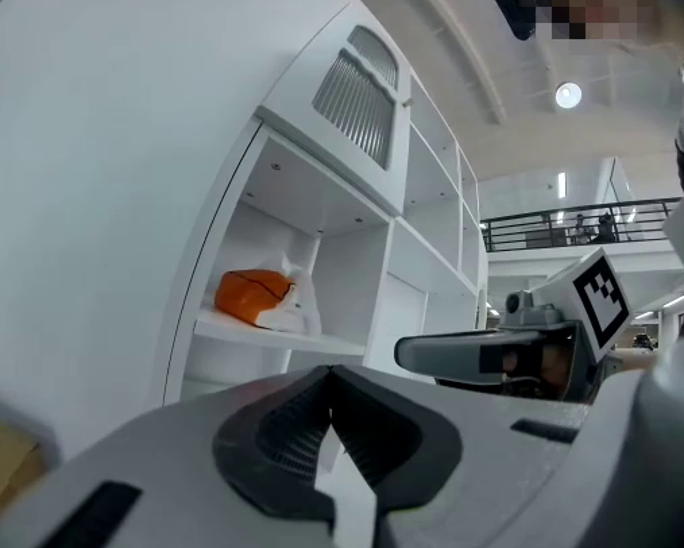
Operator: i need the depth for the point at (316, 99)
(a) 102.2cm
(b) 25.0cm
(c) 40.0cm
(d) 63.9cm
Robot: (b)
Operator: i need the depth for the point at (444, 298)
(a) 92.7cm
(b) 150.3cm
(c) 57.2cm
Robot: (a)
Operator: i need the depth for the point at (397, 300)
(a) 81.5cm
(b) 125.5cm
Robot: (a)
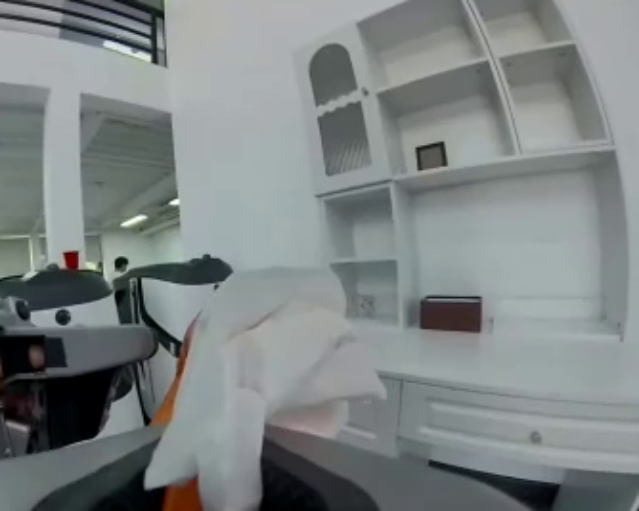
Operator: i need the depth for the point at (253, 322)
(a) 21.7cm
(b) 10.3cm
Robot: (b)
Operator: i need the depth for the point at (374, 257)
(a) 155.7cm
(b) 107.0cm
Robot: (b)
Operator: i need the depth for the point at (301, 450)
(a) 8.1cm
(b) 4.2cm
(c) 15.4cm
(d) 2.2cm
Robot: (a)
